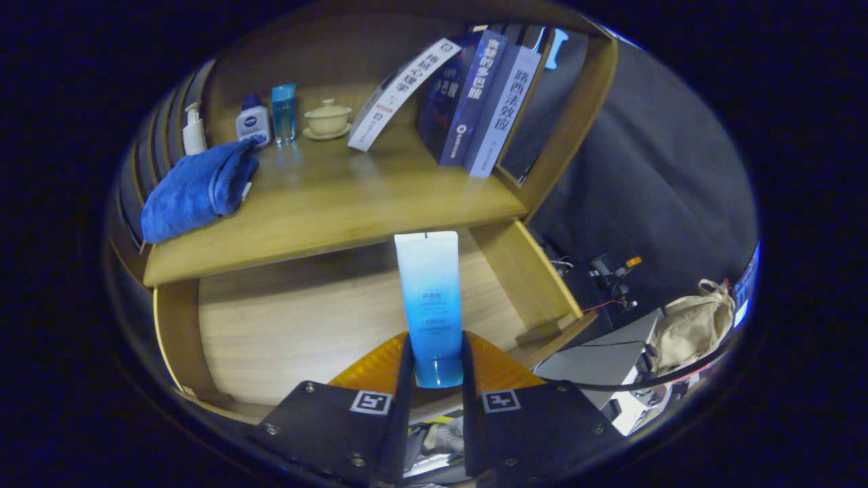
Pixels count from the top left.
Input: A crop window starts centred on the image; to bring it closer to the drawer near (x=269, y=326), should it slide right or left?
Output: left
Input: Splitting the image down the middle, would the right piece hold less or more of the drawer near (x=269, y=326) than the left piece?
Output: less
